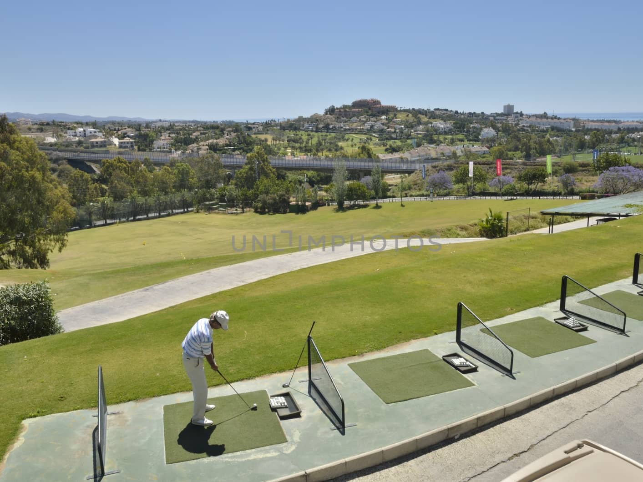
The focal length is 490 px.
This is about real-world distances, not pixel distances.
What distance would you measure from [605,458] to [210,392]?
23.0 feet

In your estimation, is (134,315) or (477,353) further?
(134,315)

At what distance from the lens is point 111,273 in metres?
28.3

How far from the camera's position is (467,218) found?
48.2 metres

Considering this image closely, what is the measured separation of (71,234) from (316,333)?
2591 inches

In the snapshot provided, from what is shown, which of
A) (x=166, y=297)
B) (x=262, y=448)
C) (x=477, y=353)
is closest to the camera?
(x=262, y=448)

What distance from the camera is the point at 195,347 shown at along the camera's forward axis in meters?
7.53

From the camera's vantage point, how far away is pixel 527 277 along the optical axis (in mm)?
16622

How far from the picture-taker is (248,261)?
2814 centimetres

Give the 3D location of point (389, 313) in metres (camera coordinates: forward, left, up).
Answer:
(13.47, -1.89, -2.00)

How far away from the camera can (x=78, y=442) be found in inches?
310

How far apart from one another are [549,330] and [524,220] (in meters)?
29.3

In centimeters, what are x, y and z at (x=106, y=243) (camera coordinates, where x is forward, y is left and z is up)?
(5424, 2357, -28)

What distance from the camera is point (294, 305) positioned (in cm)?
1440

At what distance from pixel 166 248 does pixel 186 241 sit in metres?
6.01

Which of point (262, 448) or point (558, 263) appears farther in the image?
point (558, 263)

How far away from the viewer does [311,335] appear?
39.6ft

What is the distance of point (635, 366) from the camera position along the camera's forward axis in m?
10.4

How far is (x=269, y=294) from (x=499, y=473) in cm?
1014

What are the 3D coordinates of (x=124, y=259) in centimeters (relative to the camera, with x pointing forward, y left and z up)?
(4113, 1645, -154)

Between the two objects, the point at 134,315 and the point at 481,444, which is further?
the point at 134,315

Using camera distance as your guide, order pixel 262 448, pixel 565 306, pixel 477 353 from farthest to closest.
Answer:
pixel 565 306
pixel 477 353
pixel 262 448

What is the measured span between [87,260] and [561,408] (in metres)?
41.0
